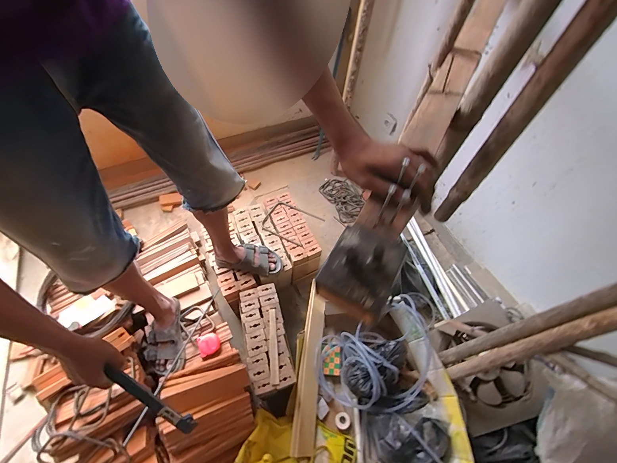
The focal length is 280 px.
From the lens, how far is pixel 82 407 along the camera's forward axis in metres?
0.74

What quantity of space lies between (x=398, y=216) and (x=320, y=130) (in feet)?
4.85

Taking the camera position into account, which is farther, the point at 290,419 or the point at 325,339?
the point at 325,339

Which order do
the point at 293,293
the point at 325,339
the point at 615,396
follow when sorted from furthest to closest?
the point at 293,293 > the point at 325,339 > the point at 615,396

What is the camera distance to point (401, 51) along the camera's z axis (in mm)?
1284

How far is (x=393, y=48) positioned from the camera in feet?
4.27

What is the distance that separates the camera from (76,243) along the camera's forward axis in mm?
541

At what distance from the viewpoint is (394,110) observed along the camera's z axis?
1.43 meters

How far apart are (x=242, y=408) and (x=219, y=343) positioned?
8.39 inches

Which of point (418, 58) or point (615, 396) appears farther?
point (418, 58)

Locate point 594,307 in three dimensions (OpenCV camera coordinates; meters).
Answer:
(0.629, 0.168, 0.619)

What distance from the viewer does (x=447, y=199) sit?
0.63 metres

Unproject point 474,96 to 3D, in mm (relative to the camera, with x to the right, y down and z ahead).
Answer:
(271, -221, 461)

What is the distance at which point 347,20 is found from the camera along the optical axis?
4.399 feet

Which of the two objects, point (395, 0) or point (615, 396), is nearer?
point (615, 396)

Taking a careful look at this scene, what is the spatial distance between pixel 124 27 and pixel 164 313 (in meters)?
0.78

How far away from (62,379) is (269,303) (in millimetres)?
604

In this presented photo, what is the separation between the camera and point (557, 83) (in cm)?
39.5

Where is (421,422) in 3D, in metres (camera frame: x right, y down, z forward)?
(0.360, 0.608, 0.897)

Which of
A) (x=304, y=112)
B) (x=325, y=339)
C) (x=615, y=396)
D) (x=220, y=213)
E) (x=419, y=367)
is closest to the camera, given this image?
(x=615, y=396)

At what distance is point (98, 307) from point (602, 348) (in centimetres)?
136.7

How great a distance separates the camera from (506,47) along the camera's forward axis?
1.330 feet

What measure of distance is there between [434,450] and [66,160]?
121.3cm
